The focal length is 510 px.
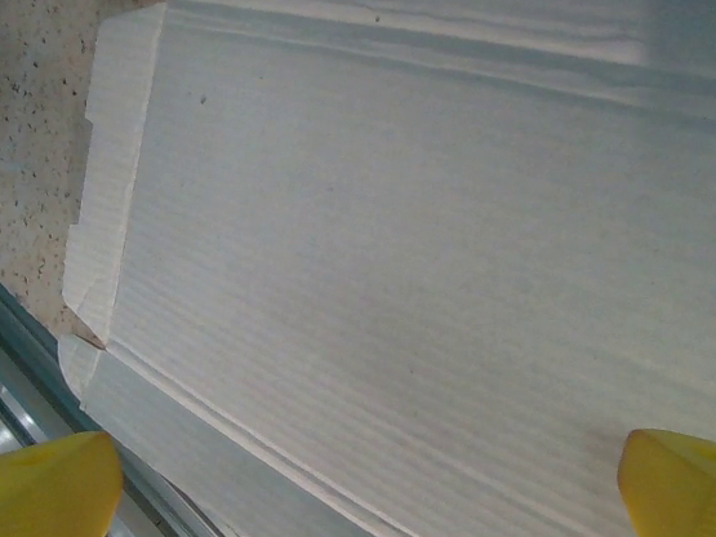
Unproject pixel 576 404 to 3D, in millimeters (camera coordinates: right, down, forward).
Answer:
(49, 31, 113)

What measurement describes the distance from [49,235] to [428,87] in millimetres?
176

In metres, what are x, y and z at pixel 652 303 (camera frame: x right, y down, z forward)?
(0.061, 0.007, 0.104)

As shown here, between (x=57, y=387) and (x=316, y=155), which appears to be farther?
(x=57, y=387)

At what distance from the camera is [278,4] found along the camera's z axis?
147 mm

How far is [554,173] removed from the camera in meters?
0.112

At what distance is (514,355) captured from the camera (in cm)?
11.9

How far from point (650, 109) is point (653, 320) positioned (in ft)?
0.142

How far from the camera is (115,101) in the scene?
0.612ft

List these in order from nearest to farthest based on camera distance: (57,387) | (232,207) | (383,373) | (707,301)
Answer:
(707,301)
(383,373)
(232,207)
(57,387)

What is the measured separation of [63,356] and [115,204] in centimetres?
7.5

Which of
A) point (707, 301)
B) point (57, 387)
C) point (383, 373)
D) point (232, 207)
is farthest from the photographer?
point (57, 387)

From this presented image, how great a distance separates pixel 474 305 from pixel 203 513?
12.6 cm

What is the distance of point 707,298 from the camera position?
3.89 inches

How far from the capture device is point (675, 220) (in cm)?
10.1

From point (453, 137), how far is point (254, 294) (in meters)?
0.077

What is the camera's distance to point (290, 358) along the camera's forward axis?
0.152 metres

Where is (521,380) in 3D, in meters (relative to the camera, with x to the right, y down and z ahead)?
(0.038, 0.026, 0.118)

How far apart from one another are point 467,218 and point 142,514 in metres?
0.171

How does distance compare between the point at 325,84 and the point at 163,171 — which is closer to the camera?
the point at 325,84

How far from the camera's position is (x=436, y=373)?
129mm

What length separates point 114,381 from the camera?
0.648 ft

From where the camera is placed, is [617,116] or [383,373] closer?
[617,116]
